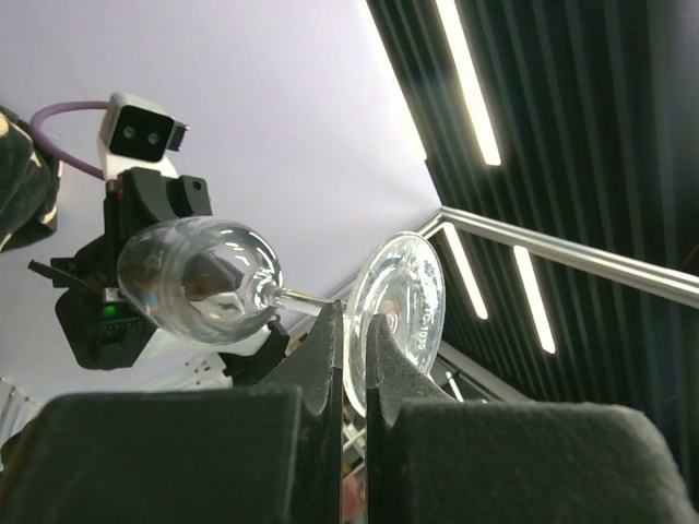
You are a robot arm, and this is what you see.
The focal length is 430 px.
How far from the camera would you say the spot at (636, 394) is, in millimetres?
Maybe 3009 mm.
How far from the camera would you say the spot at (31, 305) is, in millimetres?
Maybe 721 mm.
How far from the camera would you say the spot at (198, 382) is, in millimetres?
Maybe 578 mm.
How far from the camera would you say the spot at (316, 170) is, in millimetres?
Maybe 894 mm.
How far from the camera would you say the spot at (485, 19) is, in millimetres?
Maybe 2087 mm.
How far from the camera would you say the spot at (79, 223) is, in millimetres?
Maybe 720 mm.
